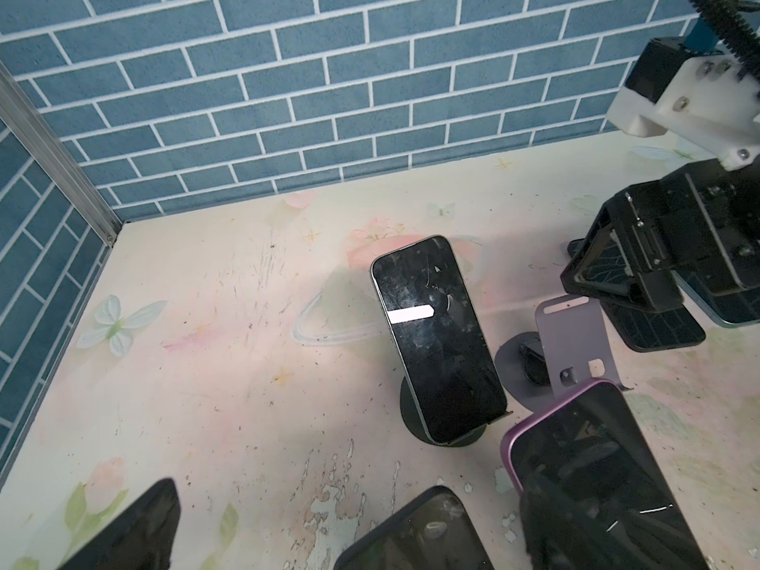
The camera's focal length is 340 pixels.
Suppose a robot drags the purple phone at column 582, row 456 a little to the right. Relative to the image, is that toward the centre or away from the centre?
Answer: Away from the centre
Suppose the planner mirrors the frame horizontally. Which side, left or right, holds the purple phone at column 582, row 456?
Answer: Left
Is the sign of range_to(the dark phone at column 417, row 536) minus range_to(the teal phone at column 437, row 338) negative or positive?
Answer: Negative
